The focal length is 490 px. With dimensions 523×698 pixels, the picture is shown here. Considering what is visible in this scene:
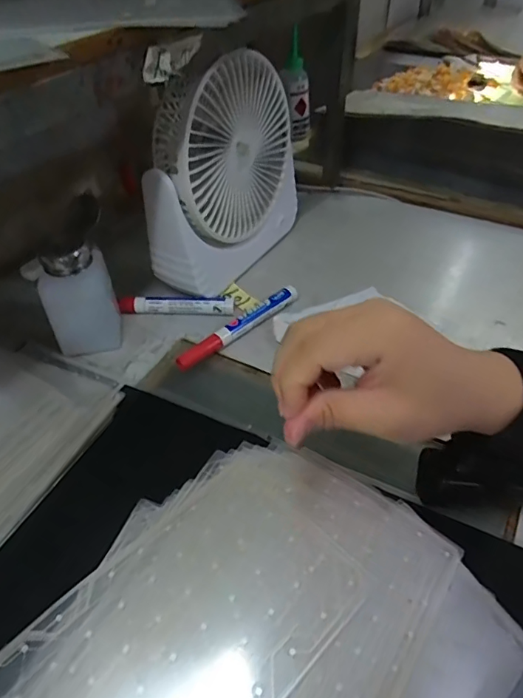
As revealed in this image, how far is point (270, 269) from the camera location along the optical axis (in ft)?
1.781

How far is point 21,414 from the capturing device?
37.0 centimetres

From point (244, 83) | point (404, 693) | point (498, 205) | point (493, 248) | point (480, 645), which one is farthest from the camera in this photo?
point (498, 205)

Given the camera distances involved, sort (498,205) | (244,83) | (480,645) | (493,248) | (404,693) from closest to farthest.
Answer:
(404,693) → (480,645) → (244,83) → (493,248) → (498,205)

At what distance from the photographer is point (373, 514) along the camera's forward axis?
28.8cm

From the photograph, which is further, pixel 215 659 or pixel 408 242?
pixel 408 242

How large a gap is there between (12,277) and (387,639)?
493 millimetres

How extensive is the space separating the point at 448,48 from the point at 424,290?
1.069 metres

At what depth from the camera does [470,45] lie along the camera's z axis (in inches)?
48.07

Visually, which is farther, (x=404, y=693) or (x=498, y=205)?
(x=498, y=205)

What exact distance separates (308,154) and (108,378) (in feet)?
1.690

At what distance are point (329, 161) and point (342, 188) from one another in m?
0.103

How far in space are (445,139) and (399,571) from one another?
56.6 cm

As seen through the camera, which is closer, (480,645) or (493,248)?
(480,645)

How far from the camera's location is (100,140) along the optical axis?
0.653 m

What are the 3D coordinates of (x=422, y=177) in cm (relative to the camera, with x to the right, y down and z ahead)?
(22.7, -24.2, 69.2)

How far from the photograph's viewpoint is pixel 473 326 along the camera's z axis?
1.543 feet

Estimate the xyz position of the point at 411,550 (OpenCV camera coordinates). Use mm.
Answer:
(84, 113, 277)

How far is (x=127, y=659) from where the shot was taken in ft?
0.759

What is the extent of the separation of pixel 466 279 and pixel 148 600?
1.391ft

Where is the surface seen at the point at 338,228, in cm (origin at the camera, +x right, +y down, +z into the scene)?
(9.4, -14.6, 59.6)

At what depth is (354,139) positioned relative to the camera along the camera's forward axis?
710mm

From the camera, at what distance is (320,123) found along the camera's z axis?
2.349 feet
